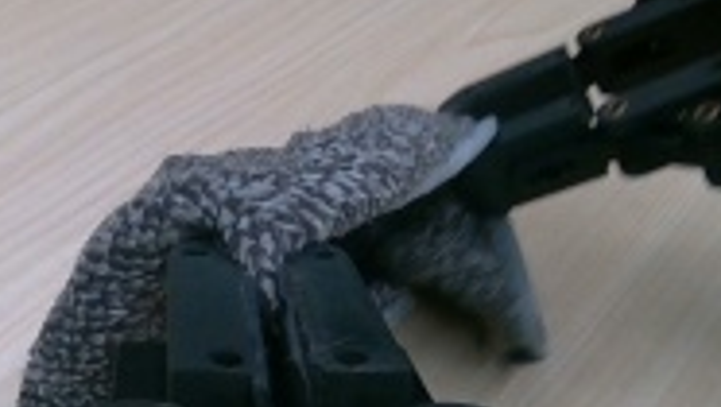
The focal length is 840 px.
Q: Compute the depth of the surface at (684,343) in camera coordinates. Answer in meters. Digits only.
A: 0.312
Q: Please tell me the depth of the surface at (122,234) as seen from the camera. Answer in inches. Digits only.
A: 5.7
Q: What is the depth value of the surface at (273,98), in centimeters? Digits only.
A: 37.1
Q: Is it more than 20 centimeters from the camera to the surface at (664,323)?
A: Yes.
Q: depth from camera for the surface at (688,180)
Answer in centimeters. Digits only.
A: 38.1
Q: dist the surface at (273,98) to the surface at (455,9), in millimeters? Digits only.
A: 127
